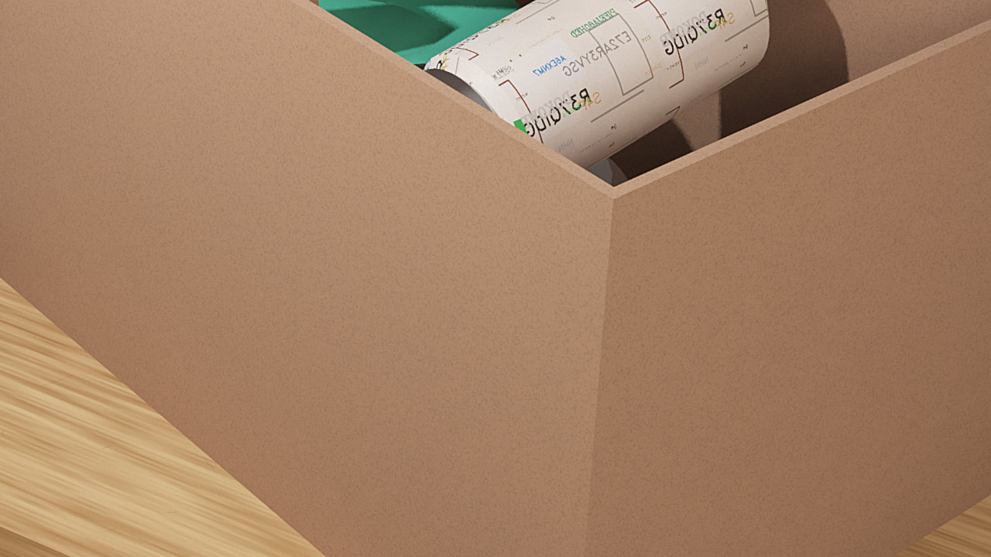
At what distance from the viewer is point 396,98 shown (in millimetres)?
673

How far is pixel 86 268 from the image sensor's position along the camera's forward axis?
882 mm

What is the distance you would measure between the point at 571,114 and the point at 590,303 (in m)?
0.18

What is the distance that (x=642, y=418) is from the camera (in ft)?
2.19

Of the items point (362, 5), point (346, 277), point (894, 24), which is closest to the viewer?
point (346, 277)

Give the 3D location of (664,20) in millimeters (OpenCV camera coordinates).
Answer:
(63, -95, 823)

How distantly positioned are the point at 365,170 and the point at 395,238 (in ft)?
0.08

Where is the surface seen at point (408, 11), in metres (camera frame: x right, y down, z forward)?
(-0.036, -0.111, 0.921)

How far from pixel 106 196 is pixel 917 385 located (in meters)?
0.31

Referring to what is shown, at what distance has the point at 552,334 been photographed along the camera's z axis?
2.144ft

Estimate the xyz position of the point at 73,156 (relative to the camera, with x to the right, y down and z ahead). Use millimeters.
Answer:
(-162, -47, 856)

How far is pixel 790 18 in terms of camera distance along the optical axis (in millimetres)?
898

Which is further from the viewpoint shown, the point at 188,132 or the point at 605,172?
the point at 605,172

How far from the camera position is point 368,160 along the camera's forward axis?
0.70 meters

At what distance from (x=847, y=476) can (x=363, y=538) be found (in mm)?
171

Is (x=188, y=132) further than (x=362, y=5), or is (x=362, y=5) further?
(x=362, y=5)

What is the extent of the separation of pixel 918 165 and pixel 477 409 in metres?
0.16

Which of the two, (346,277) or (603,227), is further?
(346,277)

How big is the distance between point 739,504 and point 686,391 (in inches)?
2.75

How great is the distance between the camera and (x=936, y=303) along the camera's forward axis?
29.84 inches

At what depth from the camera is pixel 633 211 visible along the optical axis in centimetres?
61.8

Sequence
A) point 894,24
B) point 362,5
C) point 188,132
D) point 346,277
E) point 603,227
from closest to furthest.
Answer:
point 603,227, point 346,277, point 188,132, point 894,24, point 362,5

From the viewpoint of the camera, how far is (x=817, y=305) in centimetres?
70.6
